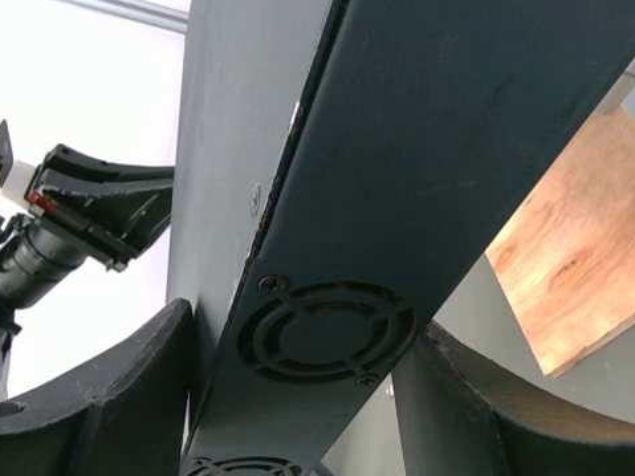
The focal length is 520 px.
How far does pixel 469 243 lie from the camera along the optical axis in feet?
0.312

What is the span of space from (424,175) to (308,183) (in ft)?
0.060

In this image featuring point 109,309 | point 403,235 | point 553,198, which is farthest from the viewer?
point 109,309

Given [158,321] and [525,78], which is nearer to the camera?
[525,78]

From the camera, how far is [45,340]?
886 mm

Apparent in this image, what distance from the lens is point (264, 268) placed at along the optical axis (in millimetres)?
92

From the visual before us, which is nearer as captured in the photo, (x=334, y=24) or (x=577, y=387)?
(x=334, y=24)

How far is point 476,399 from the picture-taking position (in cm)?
7.9

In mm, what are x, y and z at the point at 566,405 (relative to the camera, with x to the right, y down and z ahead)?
(37, 25, 78)

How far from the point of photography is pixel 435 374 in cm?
9.5

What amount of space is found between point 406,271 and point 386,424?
57.4 cm

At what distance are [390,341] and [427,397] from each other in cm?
1.8

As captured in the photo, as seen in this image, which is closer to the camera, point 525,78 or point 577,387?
point 525,78

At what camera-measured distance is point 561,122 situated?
7.8cm

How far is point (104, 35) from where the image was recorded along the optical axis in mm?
897

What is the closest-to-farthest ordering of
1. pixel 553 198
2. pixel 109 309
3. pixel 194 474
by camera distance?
pixel 194 474, pixel 553 198, pixel 109 309

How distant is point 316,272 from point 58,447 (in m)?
0.050

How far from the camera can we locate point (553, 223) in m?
0.418

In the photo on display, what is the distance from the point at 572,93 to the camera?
0.243ft

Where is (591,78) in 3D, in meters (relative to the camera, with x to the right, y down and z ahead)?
(0.039, -0.022, 0.073)

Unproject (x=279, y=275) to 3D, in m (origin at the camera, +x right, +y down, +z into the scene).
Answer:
(-0.007, 0.007, 0.094)

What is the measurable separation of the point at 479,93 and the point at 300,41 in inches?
1.03

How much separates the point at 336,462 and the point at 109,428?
2.363 ft
